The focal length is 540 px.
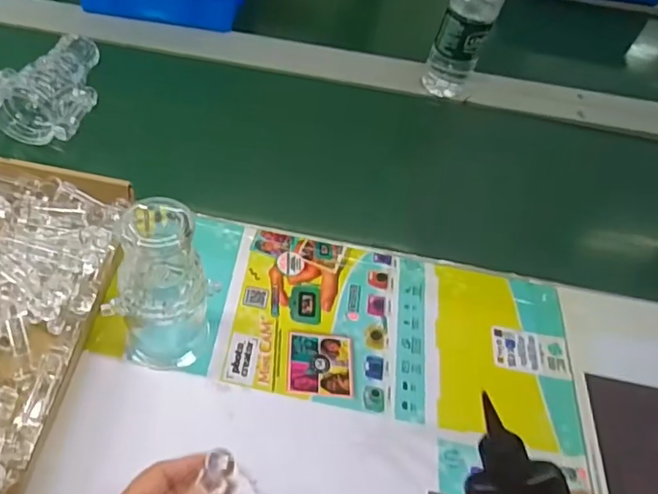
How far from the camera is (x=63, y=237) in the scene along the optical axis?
0.499 m

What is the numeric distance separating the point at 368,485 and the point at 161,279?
0.238 meters

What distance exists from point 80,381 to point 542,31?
1267 millimetres

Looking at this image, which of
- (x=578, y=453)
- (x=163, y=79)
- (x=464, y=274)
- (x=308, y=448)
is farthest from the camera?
(x=163, y=79)

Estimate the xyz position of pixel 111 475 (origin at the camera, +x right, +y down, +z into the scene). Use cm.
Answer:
(-18.7, 19.5, 44.5)

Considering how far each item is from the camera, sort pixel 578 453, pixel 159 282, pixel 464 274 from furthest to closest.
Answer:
1. pixel 464 274
2. pixel 578 453
3. pixel 159 282

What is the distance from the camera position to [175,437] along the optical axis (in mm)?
470

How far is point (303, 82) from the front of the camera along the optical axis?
0.924 meters

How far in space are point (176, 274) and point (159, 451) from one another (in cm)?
17.2

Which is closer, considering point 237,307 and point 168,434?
point 168,434

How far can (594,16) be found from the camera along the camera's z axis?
48.23 inches

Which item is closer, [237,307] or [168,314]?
[168,314]

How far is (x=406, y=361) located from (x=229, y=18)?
59.0 centimetres

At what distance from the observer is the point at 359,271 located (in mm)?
595

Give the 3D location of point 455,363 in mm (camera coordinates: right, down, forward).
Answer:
(118, 113, 553)

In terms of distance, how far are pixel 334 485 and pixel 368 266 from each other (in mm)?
231

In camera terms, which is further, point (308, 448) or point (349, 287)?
point (349, 287)

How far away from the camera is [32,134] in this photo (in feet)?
2.043

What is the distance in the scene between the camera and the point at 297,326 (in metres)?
0.545

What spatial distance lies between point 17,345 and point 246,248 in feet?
0.797

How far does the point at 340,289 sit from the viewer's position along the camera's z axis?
1.894ft

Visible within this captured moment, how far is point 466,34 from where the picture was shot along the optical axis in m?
0.746

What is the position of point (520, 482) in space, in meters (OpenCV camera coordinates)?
(0.109, 0.139, 0.343)
